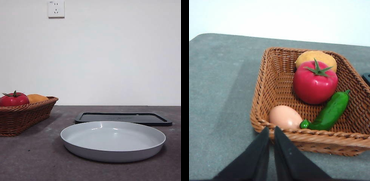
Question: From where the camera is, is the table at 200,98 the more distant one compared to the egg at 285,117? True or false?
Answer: true

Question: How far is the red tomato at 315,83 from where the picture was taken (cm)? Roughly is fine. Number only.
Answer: 29

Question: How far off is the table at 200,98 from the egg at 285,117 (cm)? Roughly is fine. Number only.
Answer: 18

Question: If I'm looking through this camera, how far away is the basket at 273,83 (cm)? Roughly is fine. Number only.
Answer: 36

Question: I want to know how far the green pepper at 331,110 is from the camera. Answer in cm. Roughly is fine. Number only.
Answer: 28

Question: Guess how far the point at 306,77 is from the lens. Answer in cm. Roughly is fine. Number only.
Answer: 30

